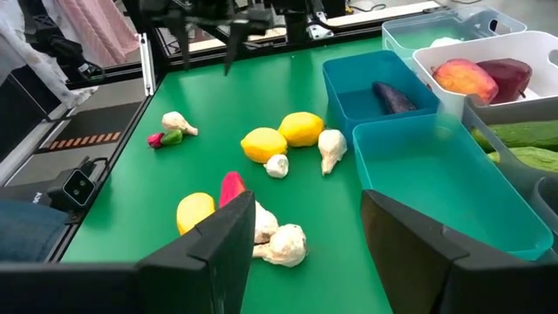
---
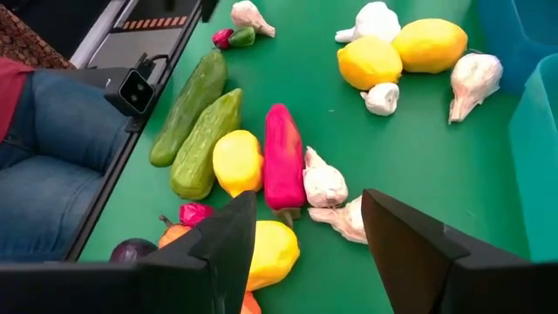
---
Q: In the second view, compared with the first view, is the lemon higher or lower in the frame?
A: higher
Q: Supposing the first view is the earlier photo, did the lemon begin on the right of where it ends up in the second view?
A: no
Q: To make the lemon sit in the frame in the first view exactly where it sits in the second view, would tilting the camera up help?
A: no
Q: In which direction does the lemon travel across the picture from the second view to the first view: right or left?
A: left
